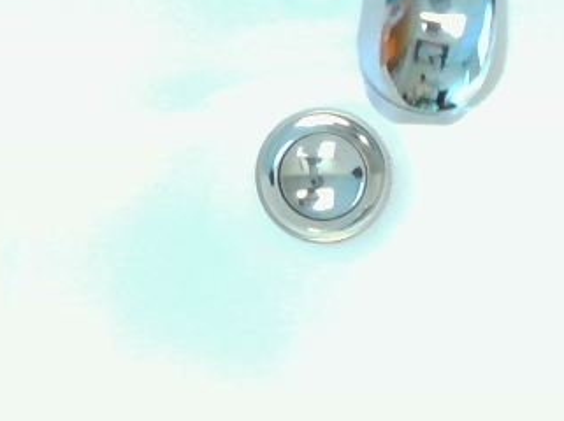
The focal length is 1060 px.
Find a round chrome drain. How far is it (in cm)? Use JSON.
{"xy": [322, 164], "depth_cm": 50.0}
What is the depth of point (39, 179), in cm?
51.2
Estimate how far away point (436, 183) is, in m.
0.498
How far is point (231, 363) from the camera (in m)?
0.499
